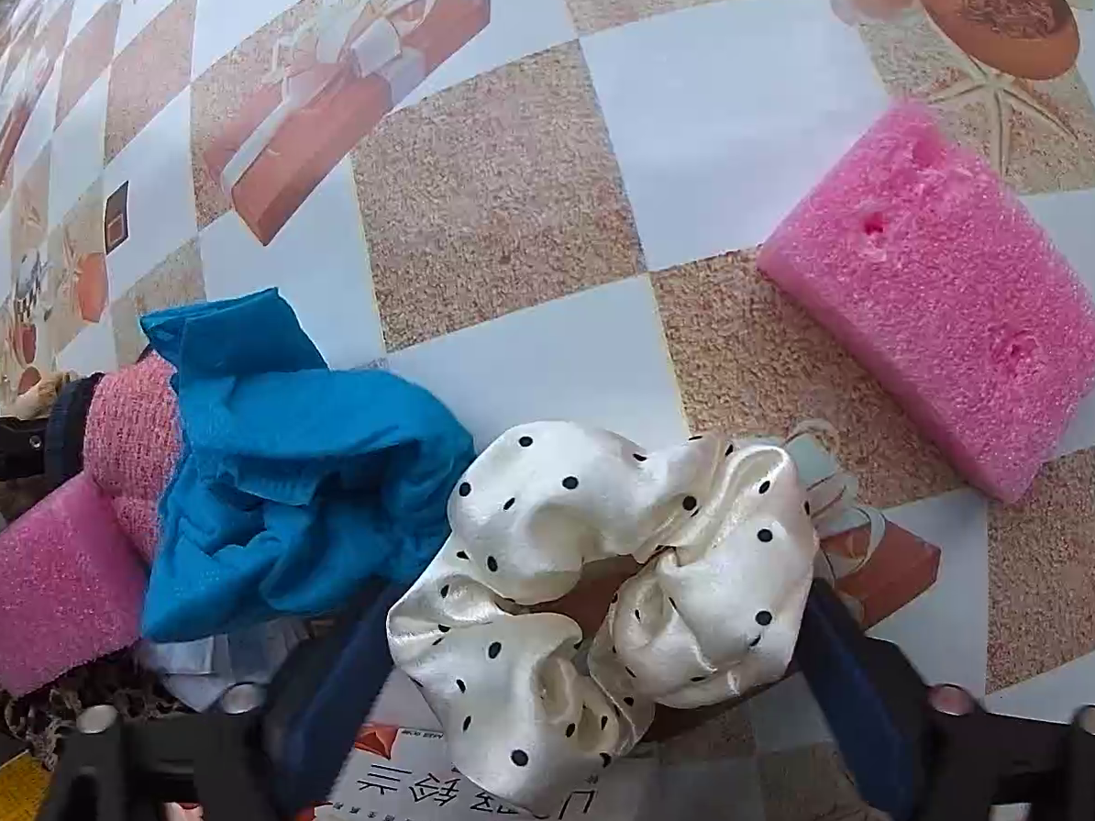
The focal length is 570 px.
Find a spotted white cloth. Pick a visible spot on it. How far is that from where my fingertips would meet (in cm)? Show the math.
Where the fingertips would meet: at (600, 585), depth ≈ 12.9 cm
Spotted white cloth: at (536, 707), depth ≈ 7.3 cm
Ahead = object depth - fingertip depth = 7.3 - 12.9 = -5.6 cm
Right of the fingertips ≈ -1.0 cm
Down from the fingertips ≈ 0.3 cm
Distance = √(ahead² + right² + down²) = √((-5.6)² + (-1.0)² + 0.3²) = 5.7 cm
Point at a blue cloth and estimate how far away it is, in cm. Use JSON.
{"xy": [312, 480], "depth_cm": 9.6}
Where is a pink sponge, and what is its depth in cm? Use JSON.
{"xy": [912, 256], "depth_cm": 8.5}
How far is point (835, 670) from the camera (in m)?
0.084
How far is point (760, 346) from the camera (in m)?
0.115
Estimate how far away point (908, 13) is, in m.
0.094
